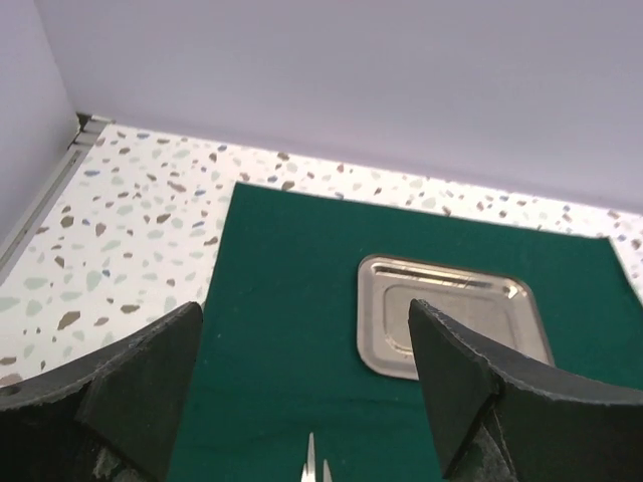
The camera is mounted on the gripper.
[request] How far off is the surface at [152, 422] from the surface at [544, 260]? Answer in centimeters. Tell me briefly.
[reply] 61.6 cm or so.
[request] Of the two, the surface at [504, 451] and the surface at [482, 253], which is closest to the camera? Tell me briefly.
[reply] The surface at [504, 451], it seems.
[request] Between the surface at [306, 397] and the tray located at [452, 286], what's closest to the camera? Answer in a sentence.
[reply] It's the surface at [306, 397].
